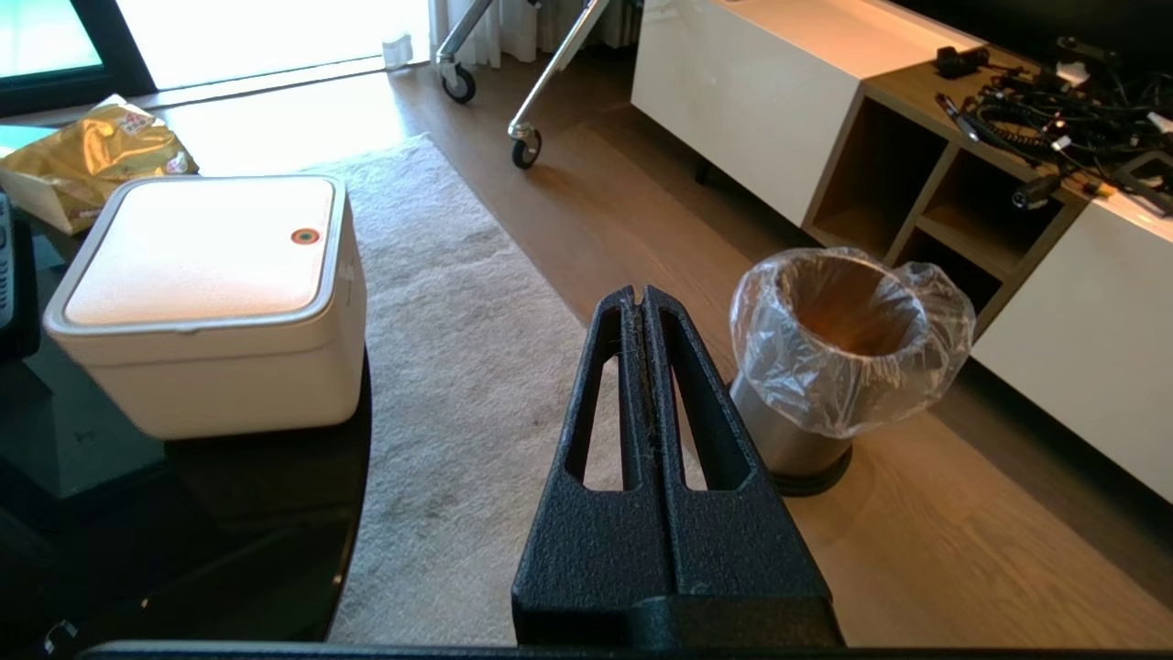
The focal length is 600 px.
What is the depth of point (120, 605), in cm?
33.8
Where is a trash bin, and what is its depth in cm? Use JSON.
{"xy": [853, 328], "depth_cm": 84.8}
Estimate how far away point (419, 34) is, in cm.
179.6
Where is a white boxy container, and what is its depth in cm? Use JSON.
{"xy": [205, 313], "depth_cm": 33.2}
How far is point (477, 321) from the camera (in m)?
1.113
